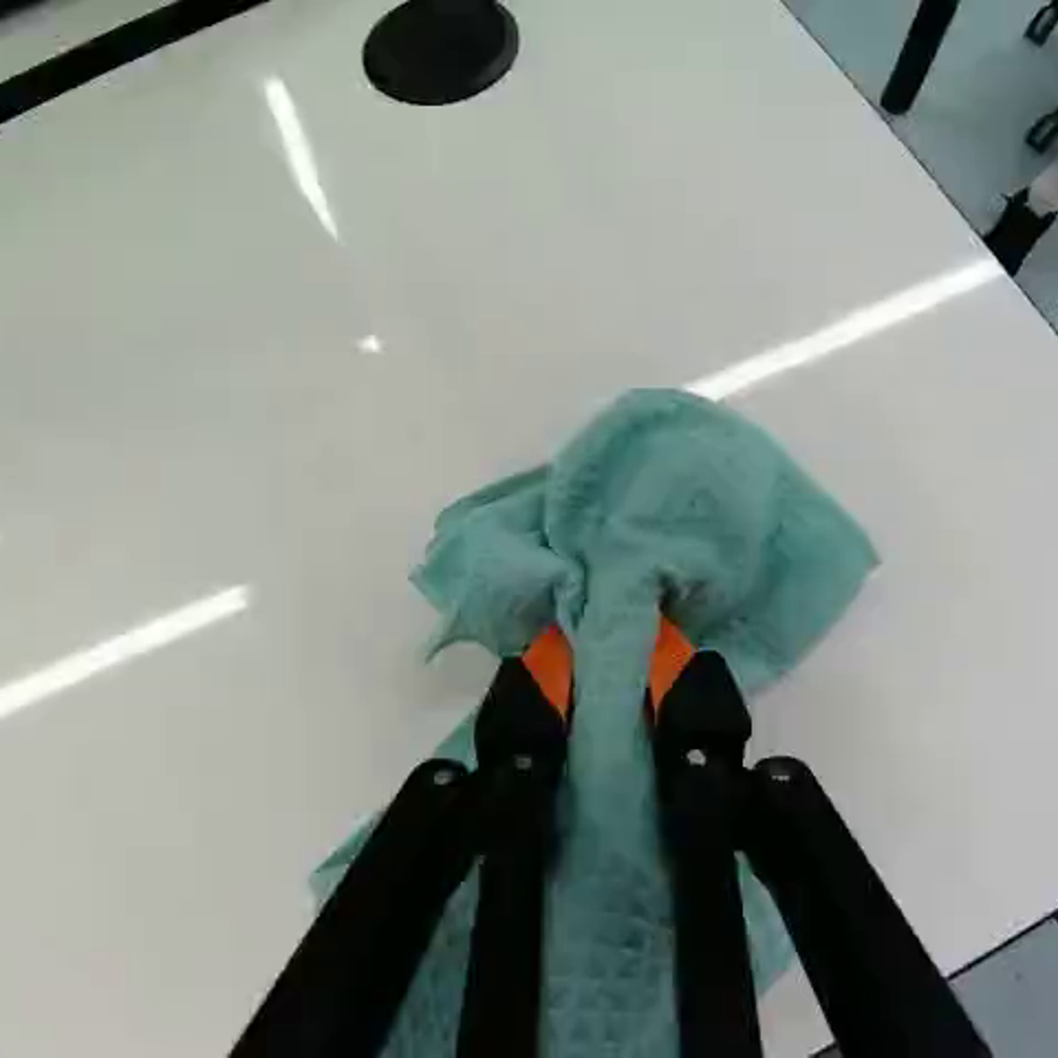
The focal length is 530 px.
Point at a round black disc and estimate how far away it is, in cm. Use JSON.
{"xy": [439, 49], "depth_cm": 29.3}
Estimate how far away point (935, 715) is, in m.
0.206
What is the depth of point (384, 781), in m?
0.205
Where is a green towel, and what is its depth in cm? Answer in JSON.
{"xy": [699, 488], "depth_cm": 14.8}
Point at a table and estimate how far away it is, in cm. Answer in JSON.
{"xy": [166, 466], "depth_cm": 23.9}
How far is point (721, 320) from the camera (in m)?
0.250
